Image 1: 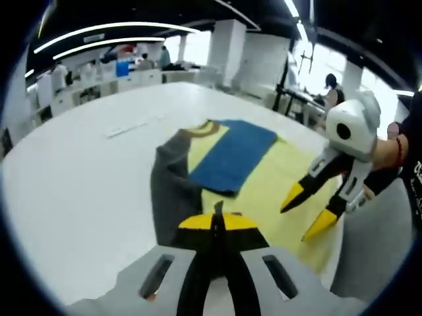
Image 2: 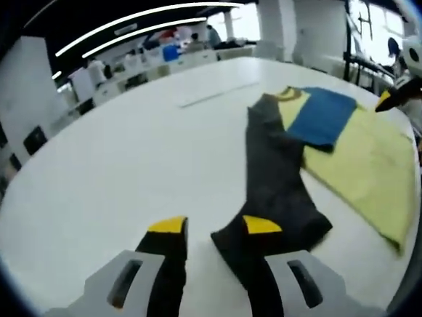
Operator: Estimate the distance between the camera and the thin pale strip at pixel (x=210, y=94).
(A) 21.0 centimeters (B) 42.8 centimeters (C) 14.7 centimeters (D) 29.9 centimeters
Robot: B
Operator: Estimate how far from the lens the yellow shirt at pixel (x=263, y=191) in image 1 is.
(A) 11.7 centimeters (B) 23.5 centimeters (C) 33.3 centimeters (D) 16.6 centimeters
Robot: B
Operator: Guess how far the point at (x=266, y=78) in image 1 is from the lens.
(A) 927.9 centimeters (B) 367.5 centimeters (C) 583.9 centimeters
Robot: B
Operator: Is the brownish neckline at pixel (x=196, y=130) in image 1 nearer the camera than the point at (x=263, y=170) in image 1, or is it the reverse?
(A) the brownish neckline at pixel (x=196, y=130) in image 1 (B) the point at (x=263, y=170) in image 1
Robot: B
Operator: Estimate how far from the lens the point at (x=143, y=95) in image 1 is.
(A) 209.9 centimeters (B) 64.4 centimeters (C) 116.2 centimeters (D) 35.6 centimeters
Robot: B
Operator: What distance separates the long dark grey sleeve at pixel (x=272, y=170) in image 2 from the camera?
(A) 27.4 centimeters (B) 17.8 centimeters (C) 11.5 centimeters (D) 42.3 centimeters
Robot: B
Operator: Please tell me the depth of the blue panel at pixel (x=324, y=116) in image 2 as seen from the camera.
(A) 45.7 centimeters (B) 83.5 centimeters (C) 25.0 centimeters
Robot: C
